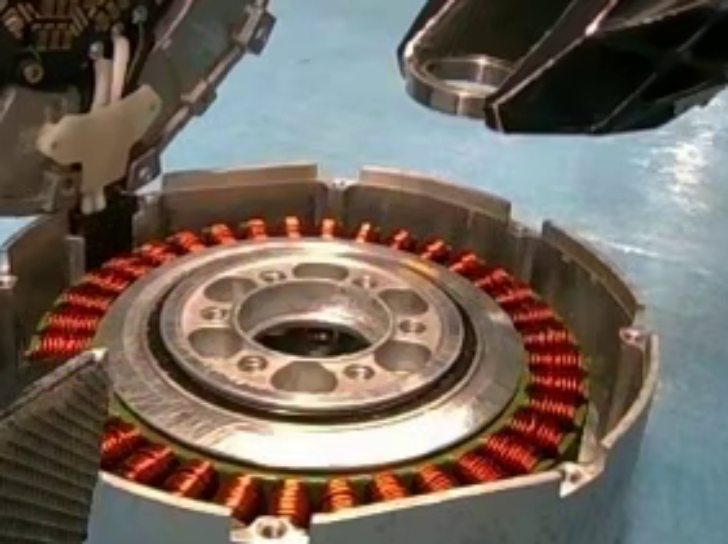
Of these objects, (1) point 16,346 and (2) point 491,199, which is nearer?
(1) point 16,346

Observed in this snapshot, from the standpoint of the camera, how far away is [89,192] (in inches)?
6.17

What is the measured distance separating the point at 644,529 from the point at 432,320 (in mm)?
45

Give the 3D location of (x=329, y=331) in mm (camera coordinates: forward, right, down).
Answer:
(152, -5, 9)

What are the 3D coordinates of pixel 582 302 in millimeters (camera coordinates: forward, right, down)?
(155, 33, 5)

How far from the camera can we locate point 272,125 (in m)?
0.284

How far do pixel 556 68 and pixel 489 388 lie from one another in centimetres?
4.5

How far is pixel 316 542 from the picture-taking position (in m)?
0.105

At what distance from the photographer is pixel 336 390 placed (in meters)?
0.129

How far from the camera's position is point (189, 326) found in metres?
0.140

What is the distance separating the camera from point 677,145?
0.300 meters

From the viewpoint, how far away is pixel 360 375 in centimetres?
13.6

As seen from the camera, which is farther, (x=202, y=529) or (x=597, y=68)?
(x=597, y=68)

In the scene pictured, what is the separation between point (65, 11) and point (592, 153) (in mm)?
180

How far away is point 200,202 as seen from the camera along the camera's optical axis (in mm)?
173

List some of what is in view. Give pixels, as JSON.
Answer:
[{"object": "small silver ring", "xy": [463, 78]}]

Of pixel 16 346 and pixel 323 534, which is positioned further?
pixel 16 346
